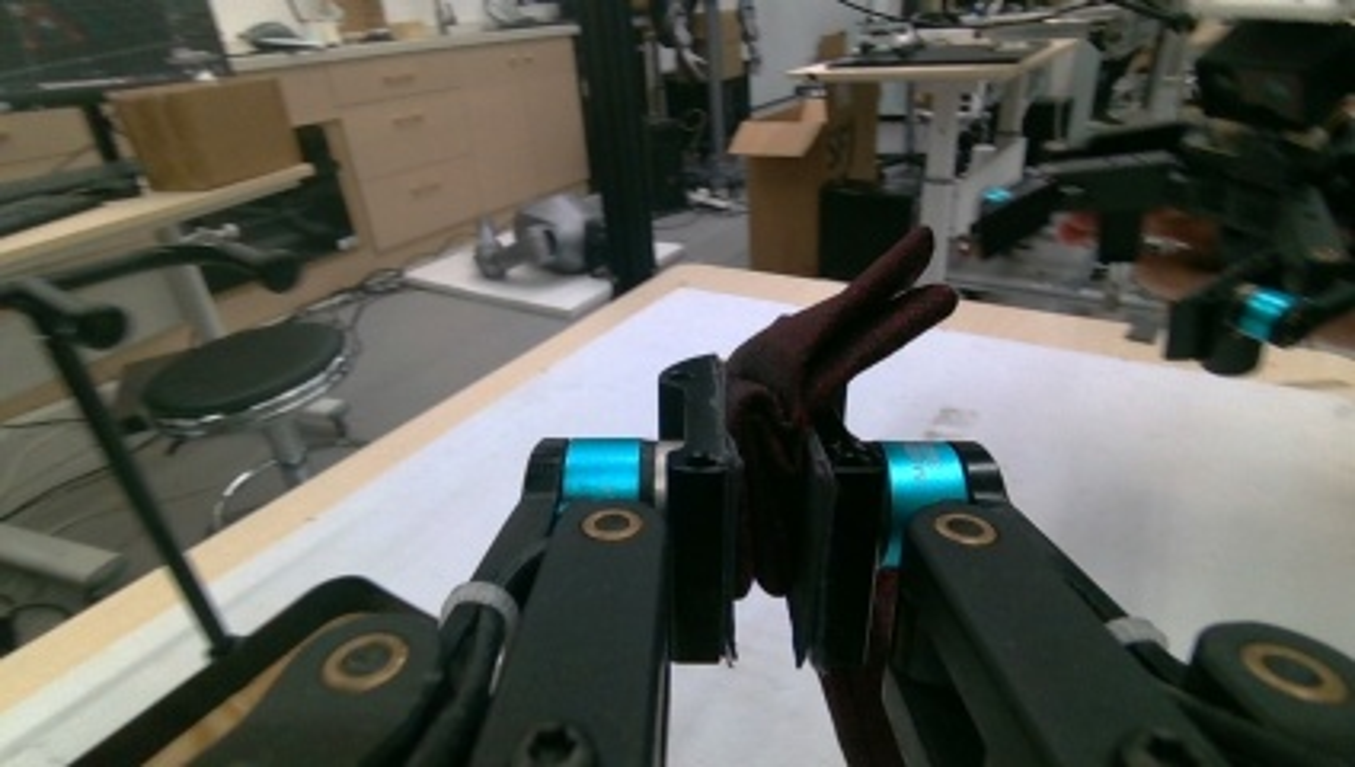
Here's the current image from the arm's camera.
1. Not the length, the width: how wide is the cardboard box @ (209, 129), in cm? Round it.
18
